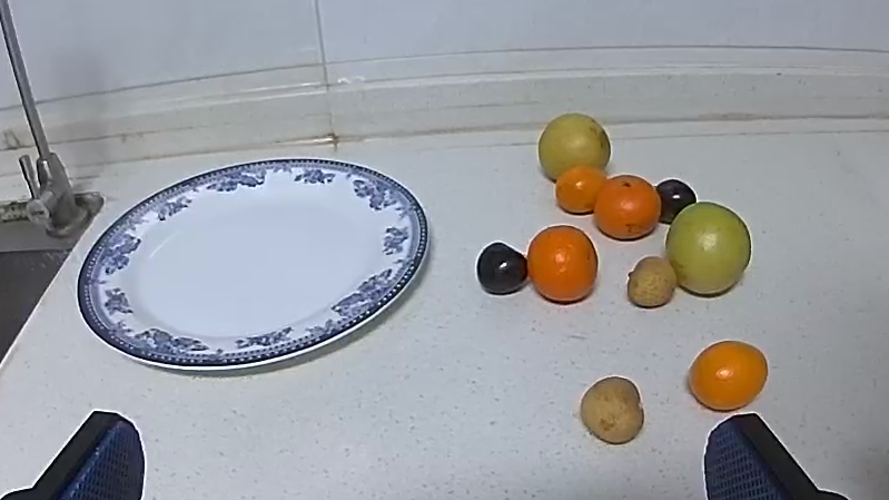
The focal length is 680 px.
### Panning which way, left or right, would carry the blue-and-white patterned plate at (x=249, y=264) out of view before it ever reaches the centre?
right

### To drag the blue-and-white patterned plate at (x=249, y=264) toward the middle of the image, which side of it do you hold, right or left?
right

